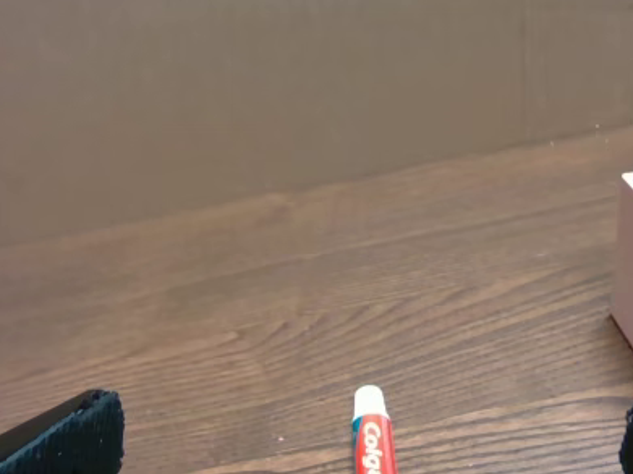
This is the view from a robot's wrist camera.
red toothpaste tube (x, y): (373, 465)
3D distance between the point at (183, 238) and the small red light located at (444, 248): Not visible.
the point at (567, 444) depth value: 26.0 cm.
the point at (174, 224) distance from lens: 60.8 cm.
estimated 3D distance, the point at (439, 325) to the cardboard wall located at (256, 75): 33.1 cm.
